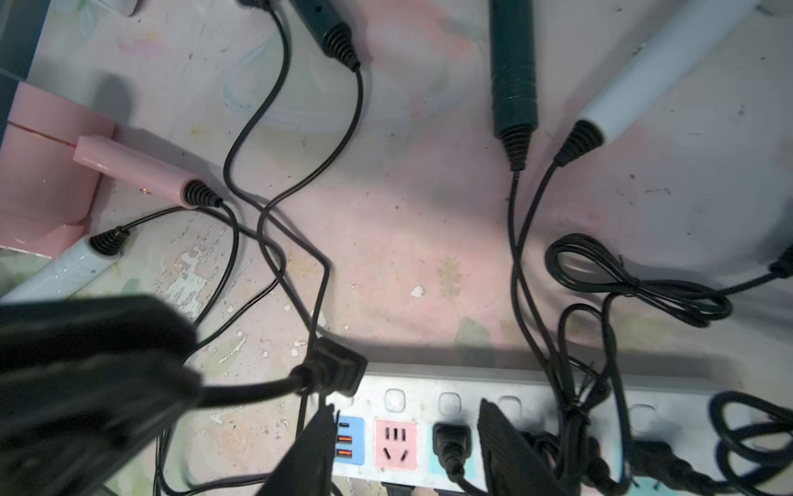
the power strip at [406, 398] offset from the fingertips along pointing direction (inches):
3.3
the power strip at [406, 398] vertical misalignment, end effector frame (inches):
3.9 down
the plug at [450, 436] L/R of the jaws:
right
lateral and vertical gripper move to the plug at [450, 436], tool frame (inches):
1.4 right / 4.2 down
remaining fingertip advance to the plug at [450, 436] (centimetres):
6.0
